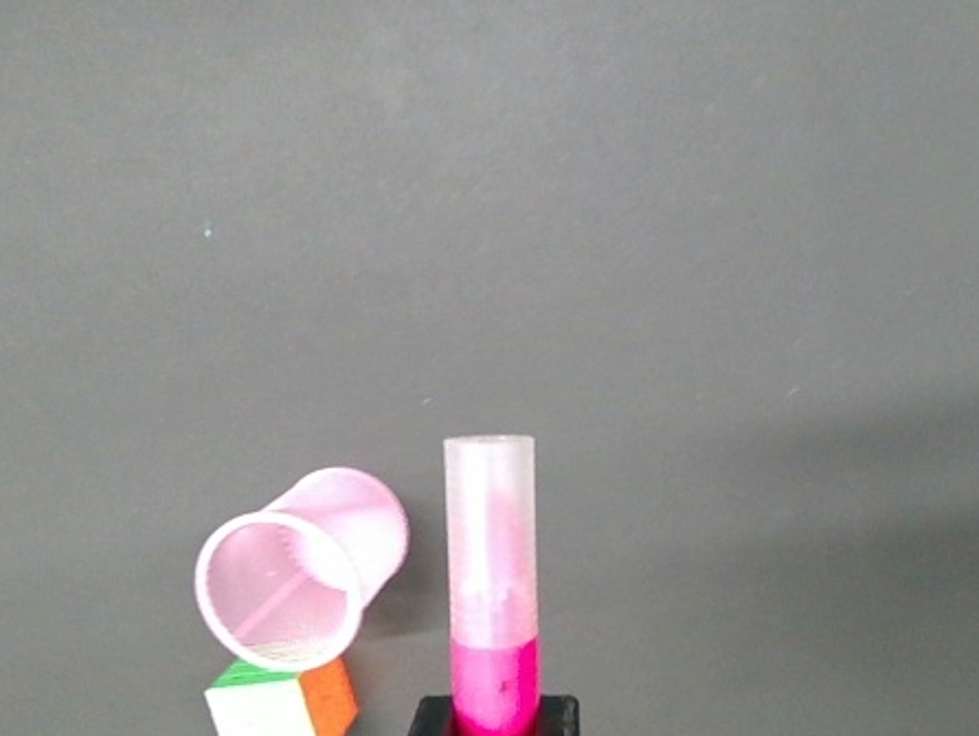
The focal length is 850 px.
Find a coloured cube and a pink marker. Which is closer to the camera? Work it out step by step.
Coloured cube: at (284, 715), depth ≈ 48.1 cm
Pink marker: at (492, 583), depth ≈ 14.2 cm
Comparison: 14.2 < 48.1
Closer: pink marker
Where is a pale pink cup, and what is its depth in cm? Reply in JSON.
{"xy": [297, 565], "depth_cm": 49.8}
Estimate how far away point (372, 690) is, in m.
0.559
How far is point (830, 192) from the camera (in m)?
0.438
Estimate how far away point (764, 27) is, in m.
0.421
